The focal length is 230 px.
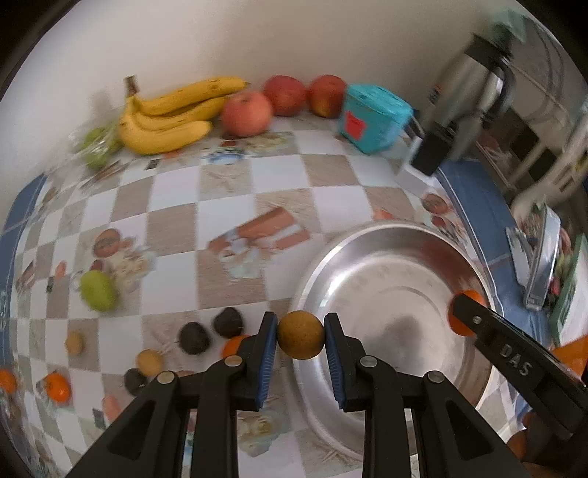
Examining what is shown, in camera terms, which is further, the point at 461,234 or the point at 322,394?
the point at 461,234

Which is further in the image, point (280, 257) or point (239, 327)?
point (280, 257)

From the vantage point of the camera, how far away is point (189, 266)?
0.21m

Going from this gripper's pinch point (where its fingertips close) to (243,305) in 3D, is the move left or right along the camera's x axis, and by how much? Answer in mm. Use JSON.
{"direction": "left", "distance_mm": 48}

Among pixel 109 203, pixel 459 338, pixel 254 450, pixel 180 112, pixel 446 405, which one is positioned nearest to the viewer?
pixel 446 405

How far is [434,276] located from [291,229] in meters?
0.17

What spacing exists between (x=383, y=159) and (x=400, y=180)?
49 mm

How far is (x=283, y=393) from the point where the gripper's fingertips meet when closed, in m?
0.09

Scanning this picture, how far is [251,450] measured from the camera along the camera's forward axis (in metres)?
0.14

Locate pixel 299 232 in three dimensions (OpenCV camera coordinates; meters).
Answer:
(0.002, -0.026, 0.230)

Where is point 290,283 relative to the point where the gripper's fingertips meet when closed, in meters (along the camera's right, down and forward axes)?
(-0.006, -0.012, 0.079)

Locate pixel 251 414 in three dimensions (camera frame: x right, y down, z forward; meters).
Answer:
(-0.039, 0.133, 0.157)

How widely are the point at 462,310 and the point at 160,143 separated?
39.4 cm

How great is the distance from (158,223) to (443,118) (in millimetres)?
476

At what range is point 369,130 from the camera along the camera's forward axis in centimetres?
25.9

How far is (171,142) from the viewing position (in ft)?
0.82

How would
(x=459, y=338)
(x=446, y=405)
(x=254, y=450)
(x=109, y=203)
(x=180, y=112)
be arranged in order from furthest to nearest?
(x=180, y=112)
(x=109, y=203)
(x=459, y=338)
(x=254, y=450)
(x=446, y=405)

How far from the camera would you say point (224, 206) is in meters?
0.23

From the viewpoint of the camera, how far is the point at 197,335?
164mm

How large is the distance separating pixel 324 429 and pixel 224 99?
0.42 m

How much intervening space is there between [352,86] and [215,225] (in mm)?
258

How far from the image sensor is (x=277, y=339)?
0.12 metres

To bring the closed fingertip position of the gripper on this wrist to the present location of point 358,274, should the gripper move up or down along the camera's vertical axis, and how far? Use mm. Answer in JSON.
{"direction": "up", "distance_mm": 20}

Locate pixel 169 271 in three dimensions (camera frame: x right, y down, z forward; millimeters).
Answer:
(-129, 12, 202)

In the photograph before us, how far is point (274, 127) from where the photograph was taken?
0.996 feet

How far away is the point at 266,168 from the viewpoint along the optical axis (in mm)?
262

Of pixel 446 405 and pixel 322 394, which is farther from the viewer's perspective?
pixel 322 394
